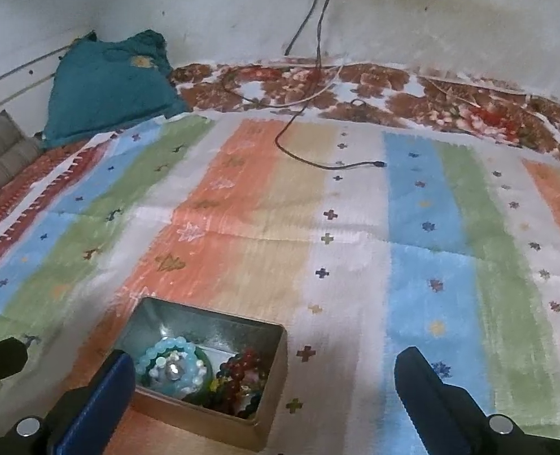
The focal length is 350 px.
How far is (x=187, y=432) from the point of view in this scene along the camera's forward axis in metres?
0.253

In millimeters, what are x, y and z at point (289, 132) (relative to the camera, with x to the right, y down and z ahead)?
(20, -198, 709)

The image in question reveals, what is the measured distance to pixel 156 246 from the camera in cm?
44.6

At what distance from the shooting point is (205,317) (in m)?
0.294

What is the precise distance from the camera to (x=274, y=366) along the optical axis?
24.7 cm

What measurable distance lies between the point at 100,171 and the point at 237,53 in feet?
2.177

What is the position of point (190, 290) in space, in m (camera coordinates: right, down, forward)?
(-0.103, 0.072, 0.387)

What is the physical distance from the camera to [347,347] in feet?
1.051

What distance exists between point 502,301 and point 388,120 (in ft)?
1.772

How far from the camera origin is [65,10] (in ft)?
2.996

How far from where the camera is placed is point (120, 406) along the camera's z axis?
90 millimetres

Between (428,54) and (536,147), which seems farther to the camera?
(428,54)

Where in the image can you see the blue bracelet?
(173, 365)

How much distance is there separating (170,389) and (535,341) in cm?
39.9

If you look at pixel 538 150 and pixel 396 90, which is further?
pixel 396 90

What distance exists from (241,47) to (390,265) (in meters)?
0.944

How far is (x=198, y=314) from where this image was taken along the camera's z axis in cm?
29.4

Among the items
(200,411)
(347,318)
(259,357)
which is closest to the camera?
(200,411)

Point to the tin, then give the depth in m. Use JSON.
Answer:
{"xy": [266, 402], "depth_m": 0.234}
